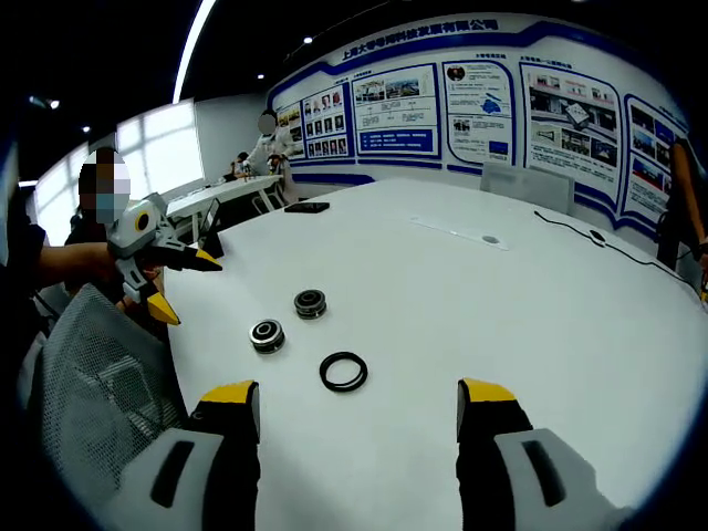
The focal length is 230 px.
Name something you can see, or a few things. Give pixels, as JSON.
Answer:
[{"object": "loose black rubber ring", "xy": [344, 371]}]

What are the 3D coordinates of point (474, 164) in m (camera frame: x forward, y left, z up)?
(1.814, -1.075, 1.022)

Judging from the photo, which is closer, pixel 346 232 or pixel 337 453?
pixel 337 453

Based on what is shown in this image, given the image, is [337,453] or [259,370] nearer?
[337,453]

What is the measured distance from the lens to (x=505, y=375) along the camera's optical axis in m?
0.188

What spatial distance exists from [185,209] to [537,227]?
2151mm

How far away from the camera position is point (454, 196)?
819 mm

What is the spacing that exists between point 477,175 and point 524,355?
2146mm

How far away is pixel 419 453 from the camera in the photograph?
0.140m

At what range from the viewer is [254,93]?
3136 millimetres

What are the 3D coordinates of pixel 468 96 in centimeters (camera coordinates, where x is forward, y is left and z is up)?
(147.0, -98.5, 158.8)

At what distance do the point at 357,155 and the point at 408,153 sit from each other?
74.9 centimetres

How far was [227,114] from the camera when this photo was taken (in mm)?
2993

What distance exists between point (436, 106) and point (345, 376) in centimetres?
241.3

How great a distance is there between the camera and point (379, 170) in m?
2.604

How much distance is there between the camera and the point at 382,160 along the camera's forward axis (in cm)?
250.6

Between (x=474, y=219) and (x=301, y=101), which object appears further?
(x=301, y=101)

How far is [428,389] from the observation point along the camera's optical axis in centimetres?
19.2
